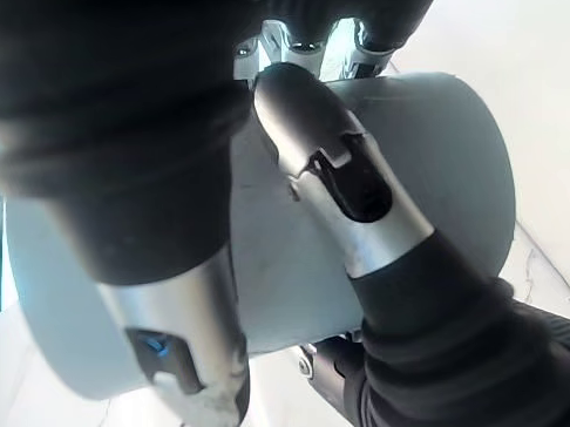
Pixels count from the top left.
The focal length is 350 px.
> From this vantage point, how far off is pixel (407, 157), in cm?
9.8
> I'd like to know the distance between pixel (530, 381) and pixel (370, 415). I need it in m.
0.043
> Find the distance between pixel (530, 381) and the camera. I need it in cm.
8.0
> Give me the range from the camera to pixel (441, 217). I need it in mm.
101
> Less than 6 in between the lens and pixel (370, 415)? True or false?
True
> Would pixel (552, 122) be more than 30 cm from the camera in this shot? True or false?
True
